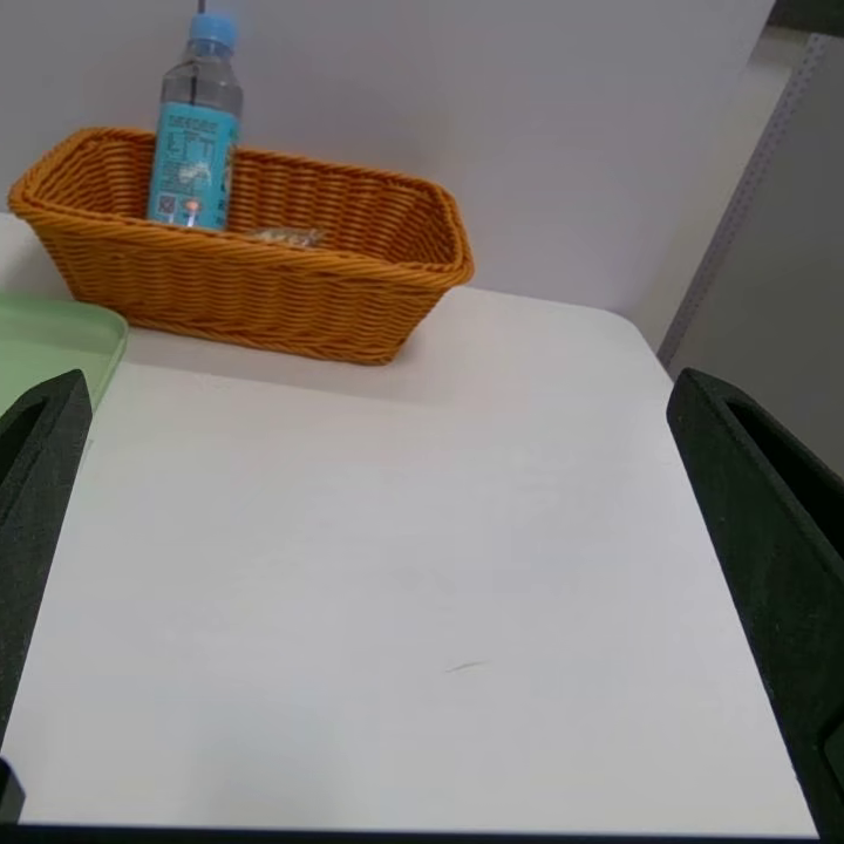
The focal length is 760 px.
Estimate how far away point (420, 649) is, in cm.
32.8
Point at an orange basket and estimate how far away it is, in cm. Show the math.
Pixel: (328, 300)
Endpoints: (10, 207), (462, 283)
Size in the image = √((462 - 10)² + (283 - 207)²) = 458 px
True size ≈ 26.7 cm
Depth = focal length × true size / size in the image = 760 × 26.7 / 458 = 44.3 cm
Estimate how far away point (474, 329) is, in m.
0.588
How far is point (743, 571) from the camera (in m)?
0.095
